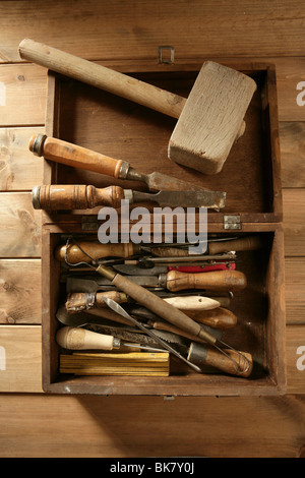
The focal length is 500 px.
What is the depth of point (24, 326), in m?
0.86
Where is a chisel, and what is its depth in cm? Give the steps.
Location: (117, 196)
Edges: (32, 196), (225, 198)
Size in pixels = √((225 − 32)² + (198 − 196)²) = 193 px
Actual size ≈ 27.8 cm
Depth = focal length × actual size ÷ size in pixels = 500 × 27.8 ÷ 193 = 72.0 cm
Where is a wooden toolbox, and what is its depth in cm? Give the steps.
Location: (233, 220)
Edges: (132, 64), (224, 394)
Size in pixels = √((224 − 132)² + (394 − 64)²) = 343 px
Actual size ≈ 54.0 cm
Depth = focal length × actual size ÷ size in pixels = 500 × 54.0 ÷ 343 = 78.7 cm
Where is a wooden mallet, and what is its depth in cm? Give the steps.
Location: (194, 112)
Edges: (19, 47), (243, 130)
Size in pixels = √((243 − 19)² + (130 − 47)²) = 239 px
Actual size ≈ 35.5 cm
Depth = focal length × actual size ÷ size in pixels = 500 × 35.5 ÷ 239 = 74.3 cm
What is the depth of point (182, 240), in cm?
77.3
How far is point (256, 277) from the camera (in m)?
0.81
